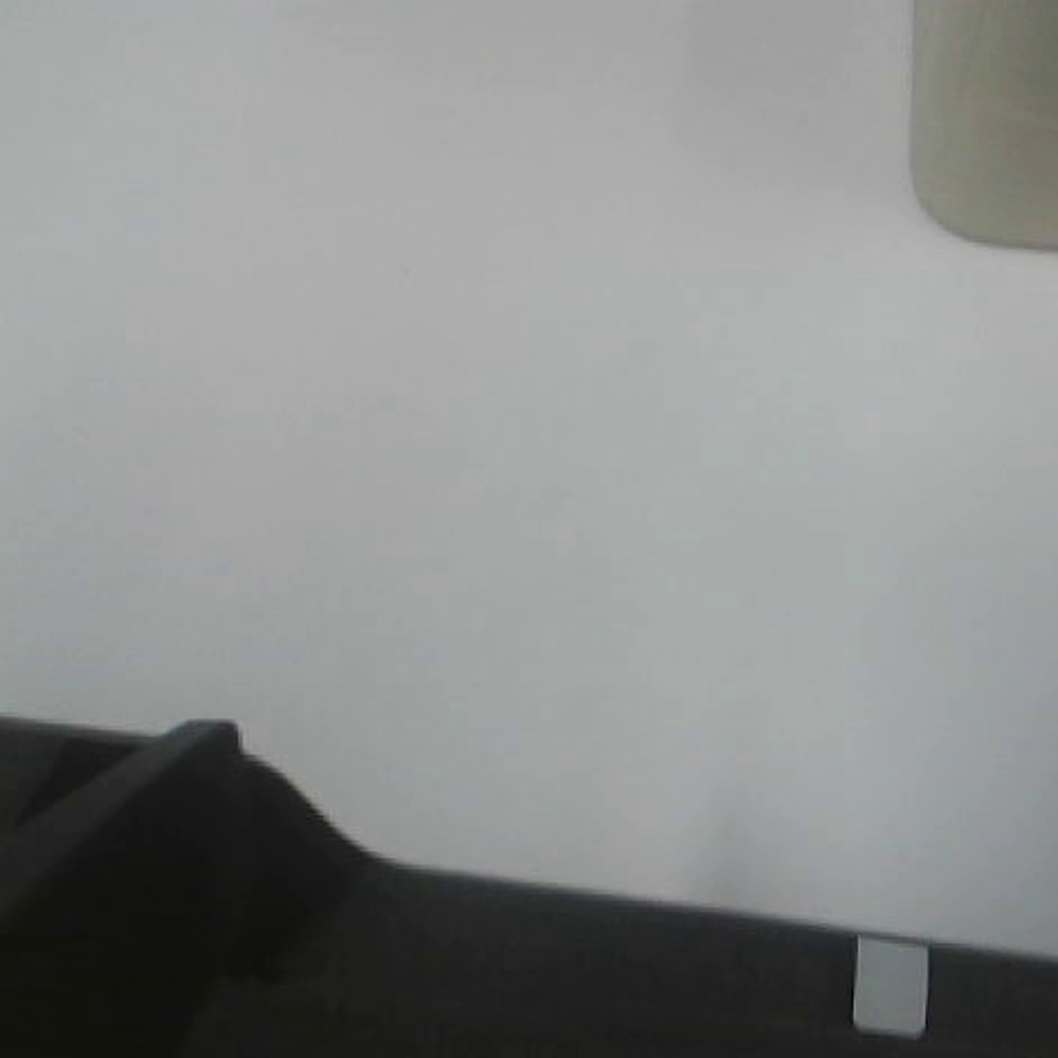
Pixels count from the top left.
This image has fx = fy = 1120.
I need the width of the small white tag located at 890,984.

0.019 m

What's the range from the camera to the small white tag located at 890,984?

0.298 m

